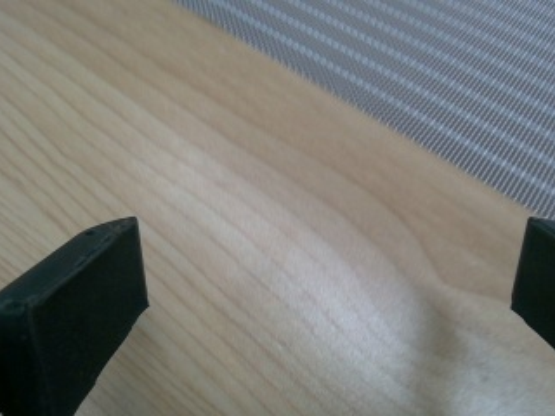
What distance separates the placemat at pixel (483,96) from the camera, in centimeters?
15.8 cm.
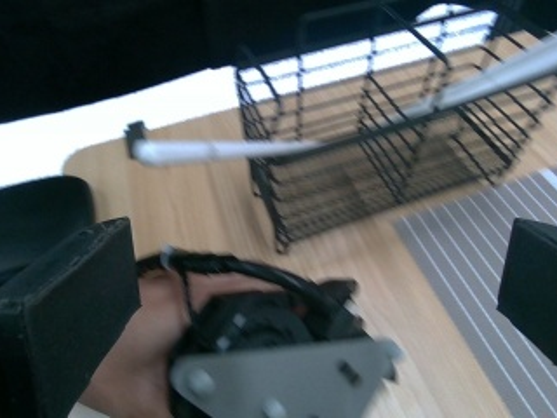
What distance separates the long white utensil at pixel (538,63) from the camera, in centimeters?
22.8 cm.
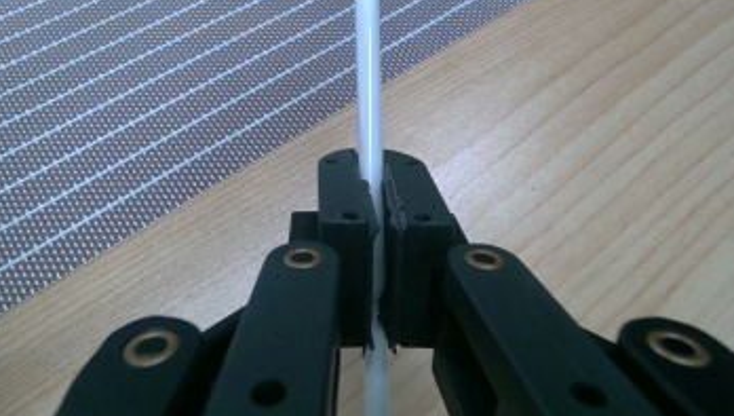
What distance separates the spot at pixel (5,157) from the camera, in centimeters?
14.5 cm.
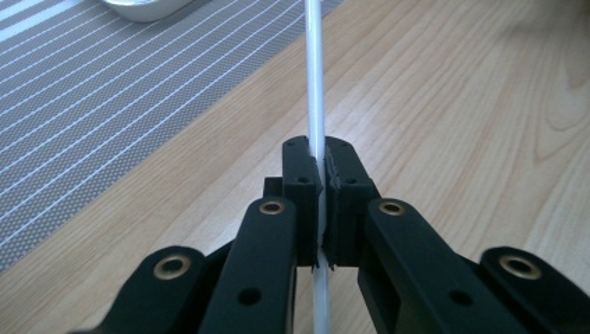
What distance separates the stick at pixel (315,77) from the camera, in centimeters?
9.8 cm.
